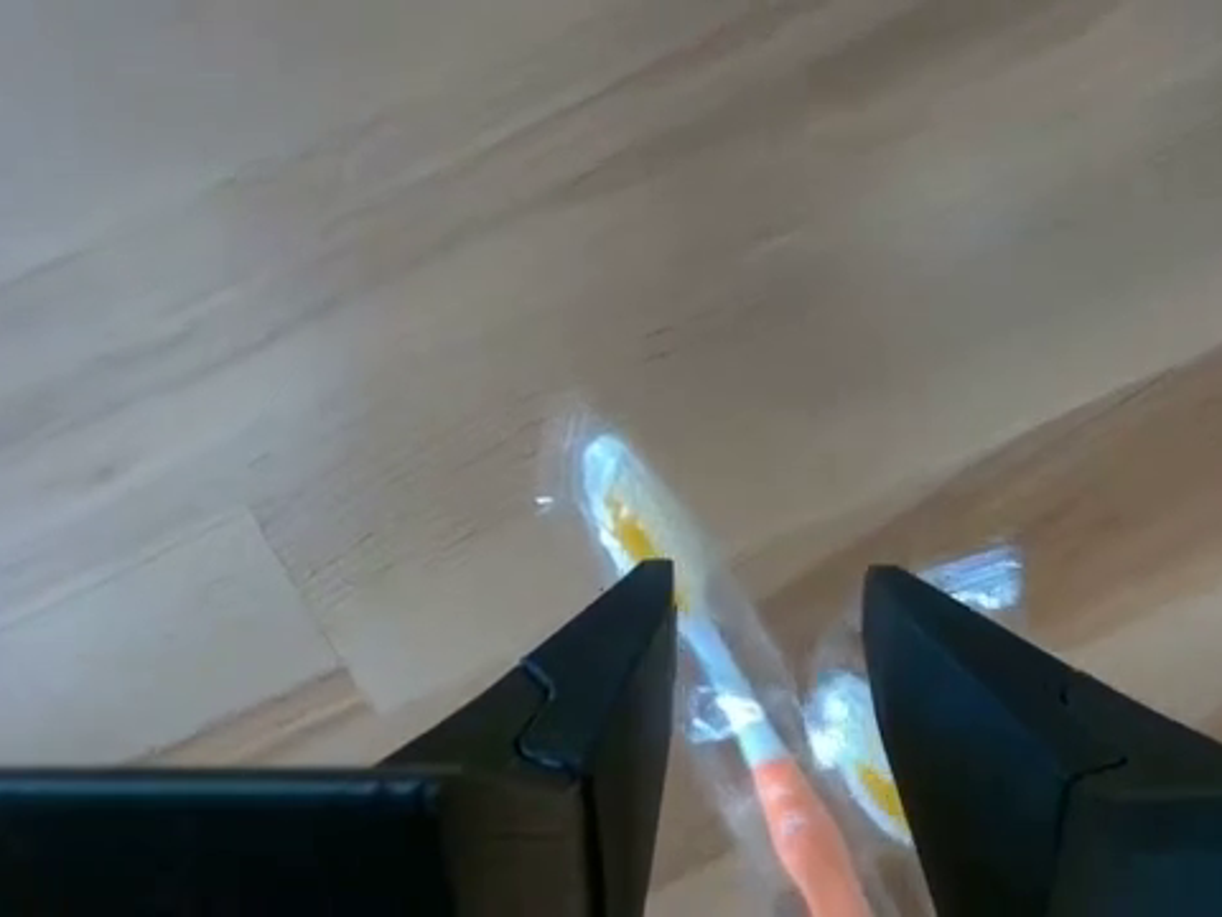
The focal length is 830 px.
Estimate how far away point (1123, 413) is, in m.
0.15
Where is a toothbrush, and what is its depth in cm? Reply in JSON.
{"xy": [637, 520], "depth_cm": 14.0}
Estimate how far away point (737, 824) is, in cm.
15.6
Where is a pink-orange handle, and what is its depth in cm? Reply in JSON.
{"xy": [813, 852], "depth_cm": 15.8}
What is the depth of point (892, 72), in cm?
12.8
